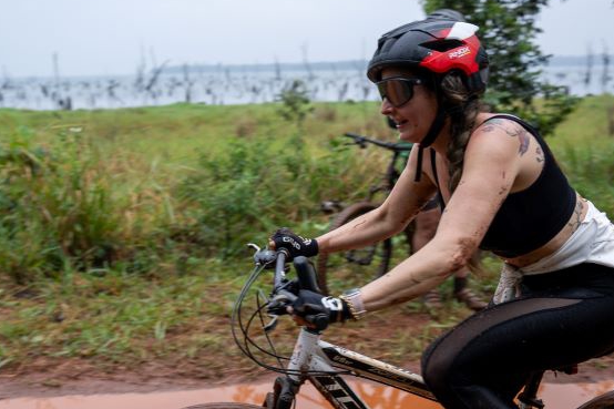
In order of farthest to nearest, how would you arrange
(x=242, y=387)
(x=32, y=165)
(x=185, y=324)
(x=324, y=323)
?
(x=32, y=165) > (x=185, y=324) > (x=242, y=387) > (x=324, y=323)

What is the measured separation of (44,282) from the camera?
6.48 m

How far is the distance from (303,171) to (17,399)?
4203 mm

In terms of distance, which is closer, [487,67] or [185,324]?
[487,67]

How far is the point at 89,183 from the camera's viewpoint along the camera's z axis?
7.06 metres

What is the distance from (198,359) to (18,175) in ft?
9.92

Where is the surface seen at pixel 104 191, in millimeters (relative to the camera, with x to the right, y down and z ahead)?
(-1740, -113, 7026)

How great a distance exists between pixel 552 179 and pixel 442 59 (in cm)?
52

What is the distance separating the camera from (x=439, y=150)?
9.18 feet

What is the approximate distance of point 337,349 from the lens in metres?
2.64

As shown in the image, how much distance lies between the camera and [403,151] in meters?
6.41

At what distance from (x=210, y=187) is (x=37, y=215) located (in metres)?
1.73

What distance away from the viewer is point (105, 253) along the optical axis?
6.99 m

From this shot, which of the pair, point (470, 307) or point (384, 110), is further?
point (470, 307)

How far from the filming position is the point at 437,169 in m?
2.87

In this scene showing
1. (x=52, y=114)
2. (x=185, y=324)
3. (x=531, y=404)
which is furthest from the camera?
(x=52, y=114)

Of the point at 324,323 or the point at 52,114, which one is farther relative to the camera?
the point at 52,114

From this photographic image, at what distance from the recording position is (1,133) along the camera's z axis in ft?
43.1

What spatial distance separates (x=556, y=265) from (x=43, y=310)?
426 cm

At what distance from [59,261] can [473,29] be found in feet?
16.2

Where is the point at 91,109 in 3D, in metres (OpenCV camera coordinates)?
(-4.53, -1.99, 17.27)

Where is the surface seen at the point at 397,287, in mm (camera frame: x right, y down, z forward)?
(267, 248, 2447)

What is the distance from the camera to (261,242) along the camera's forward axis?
7218 millimetres
